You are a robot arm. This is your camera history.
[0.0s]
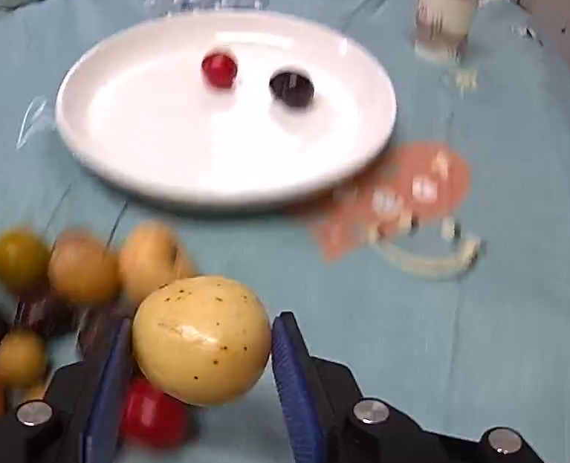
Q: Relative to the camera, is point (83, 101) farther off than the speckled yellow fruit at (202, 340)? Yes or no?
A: Yes
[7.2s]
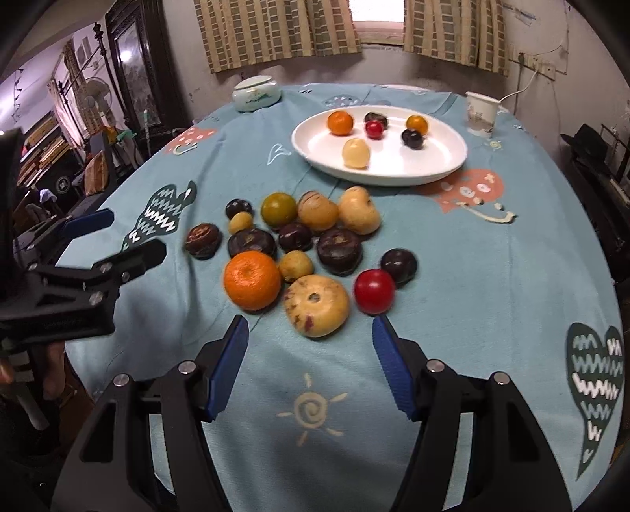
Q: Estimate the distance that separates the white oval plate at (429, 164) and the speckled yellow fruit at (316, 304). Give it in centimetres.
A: I'd say 25.4 centimeters.
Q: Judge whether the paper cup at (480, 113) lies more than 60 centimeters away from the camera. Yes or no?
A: No
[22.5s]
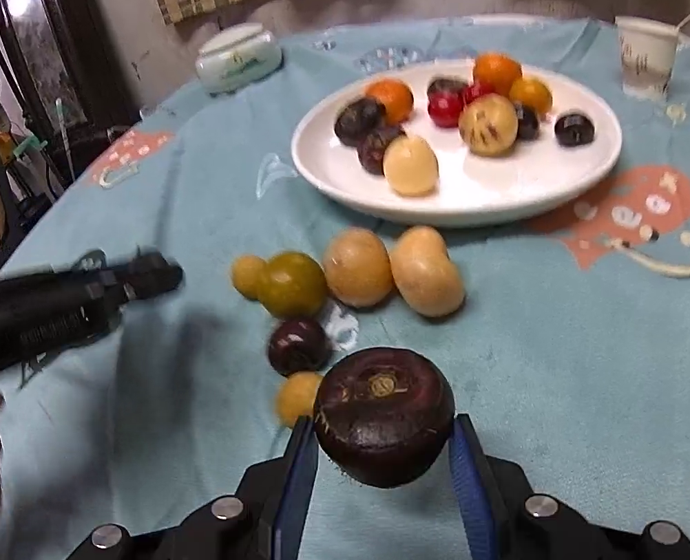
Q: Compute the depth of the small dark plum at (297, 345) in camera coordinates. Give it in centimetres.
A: 20.4 centimeters from the camera.
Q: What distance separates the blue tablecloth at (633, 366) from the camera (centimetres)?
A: I'd estimate 16.2 centimeters.
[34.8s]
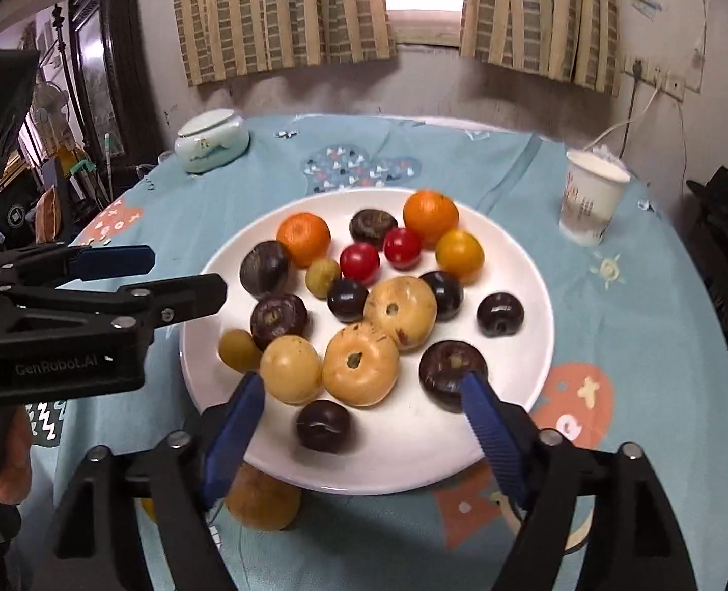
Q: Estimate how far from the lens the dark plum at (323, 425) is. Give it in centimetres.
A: I'd say 14.6 centimeters.
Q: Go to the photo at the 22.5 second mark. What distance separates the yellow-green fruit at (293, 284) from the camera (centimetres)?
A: The camera is 22.2 centimeters from the yellow-green fruit at (293, 284).
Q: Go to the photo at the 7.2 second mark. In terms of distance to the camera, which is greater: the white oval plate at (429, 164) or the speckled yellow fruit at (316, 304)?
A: the white oval plate
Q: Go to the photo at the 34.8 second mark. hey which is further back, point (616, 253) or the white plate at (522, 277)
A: Point (616, 253), it's more distant.
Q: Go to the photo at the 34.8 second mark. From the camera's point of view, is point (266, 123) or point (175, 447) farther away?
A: Point (266, 123), by depth.
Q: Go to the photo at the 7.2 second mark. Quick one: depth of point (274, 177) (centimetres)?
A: It's 31.0 centimeters away.
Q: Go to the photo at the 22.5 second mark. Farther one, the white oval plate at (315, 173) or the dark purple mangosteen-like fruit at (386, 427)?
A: The white oval plate is farther.
